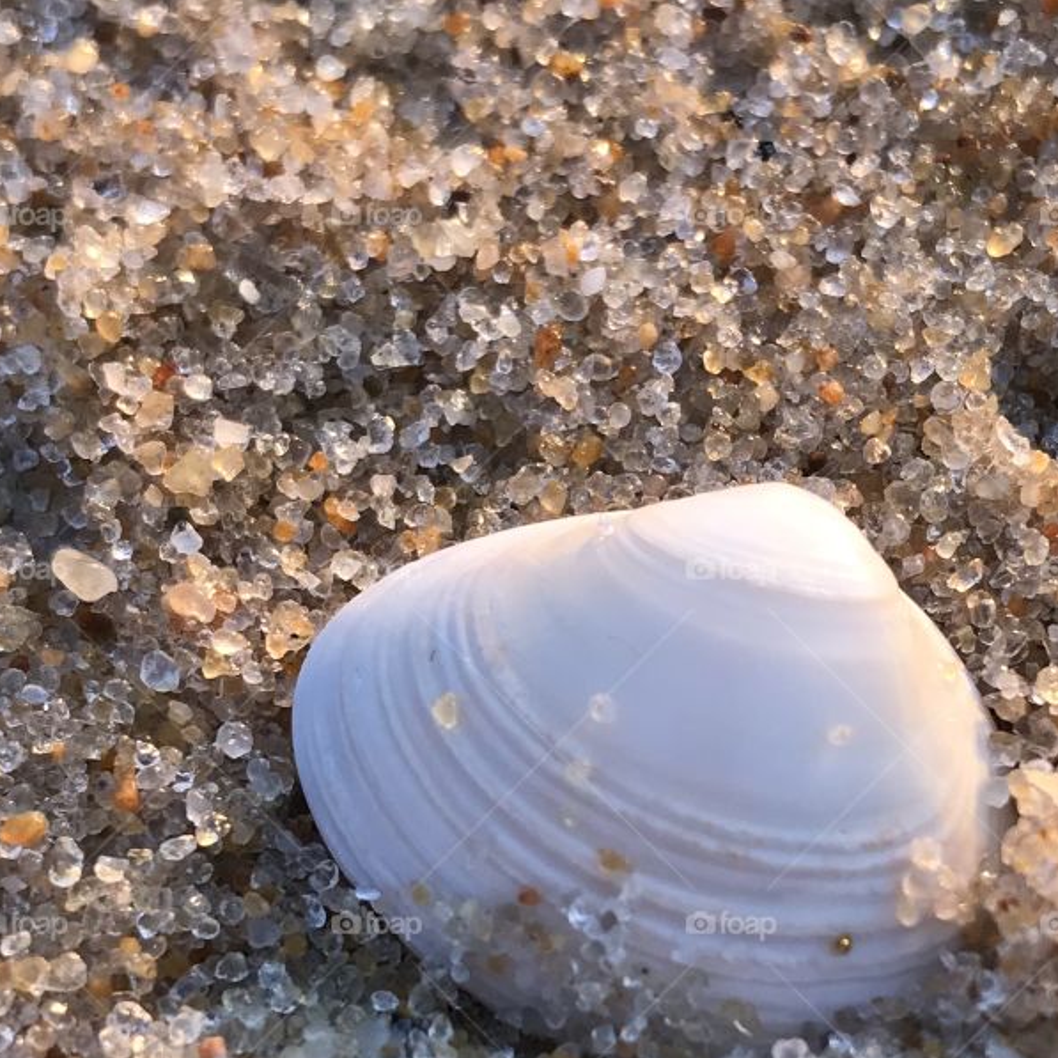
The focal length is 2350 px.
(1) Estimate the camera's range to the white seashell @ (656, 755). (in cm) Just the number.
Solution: 5.8
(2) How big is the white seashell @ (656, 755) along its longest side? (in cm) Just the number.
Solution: 1.8
